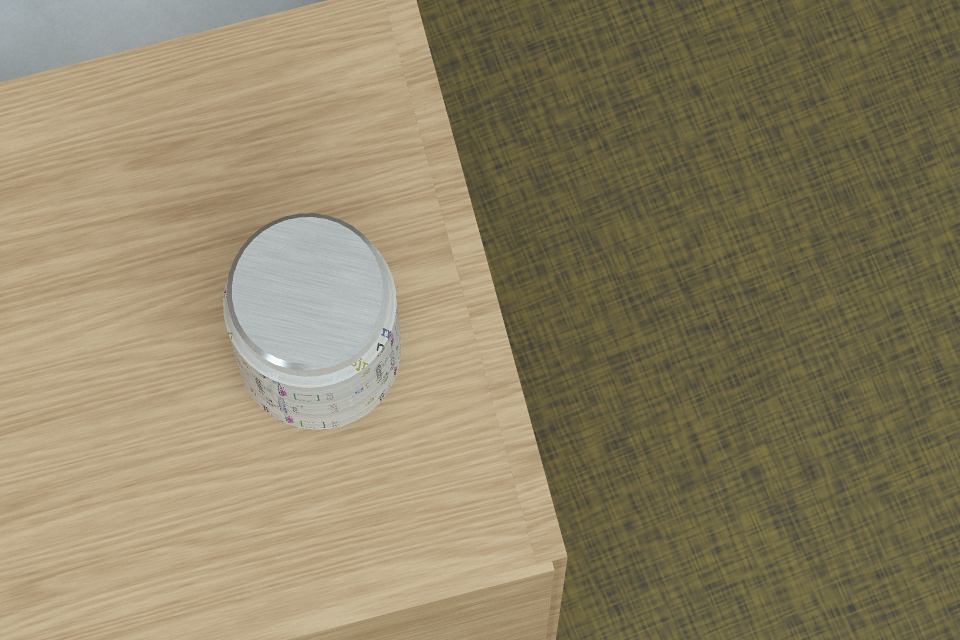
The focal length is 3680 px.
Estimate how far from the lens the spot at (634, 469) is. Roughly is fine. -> 1.9 meters
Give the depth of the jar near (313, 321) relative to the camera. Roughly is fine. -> 1.3 meters
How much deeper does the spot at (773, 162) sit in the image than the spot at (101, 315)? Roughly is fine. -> 0.5 meters
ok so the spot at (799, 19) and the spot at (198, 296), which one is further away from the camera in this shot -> the spot at (799, 19)
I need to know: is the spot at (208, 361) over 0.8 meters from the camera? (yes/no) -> yes
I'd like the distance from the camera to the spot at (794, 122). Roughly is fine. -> 2.0 meters
